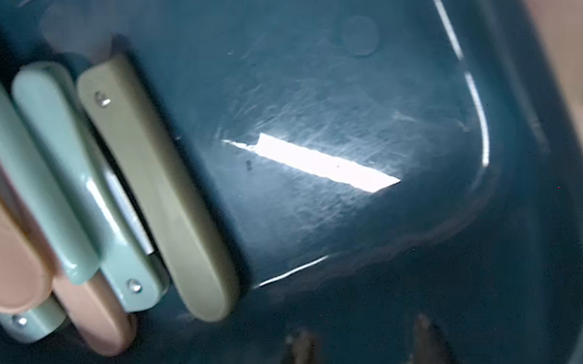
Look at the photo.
**Let me know the depth of pixel column 372, row 25.**
~137 mm

**Let me know the depth of pixel column 465, row 106.**
~138 mm

**Let me know the depth of pixel column 342, row 257.**
~179 mm

**Let me know the depth of pixel column 364, row 249.**
~175 mm

**Let me know the depth of pixel column 299, row 248.**
~186 mm

**Let me know the depth of pixel column 35, row 43.**
~185 mm

**I'd like the distance from the camera to pixel column 574, row 167.**
~78 mm

**Tell me how far it is between pixel column 574, row 167 and pixel column 372, row 25.**
~77 mm

